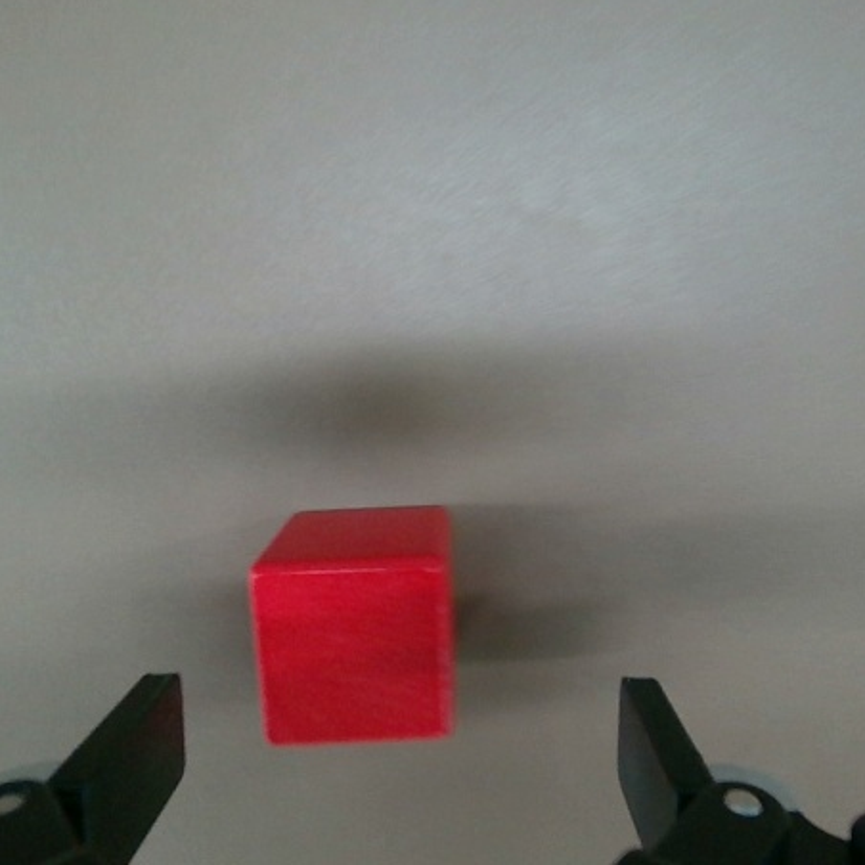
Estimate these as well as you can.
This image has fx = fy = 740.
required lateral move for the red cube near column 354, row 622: left
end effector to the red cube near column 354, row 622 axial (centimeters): 2.9
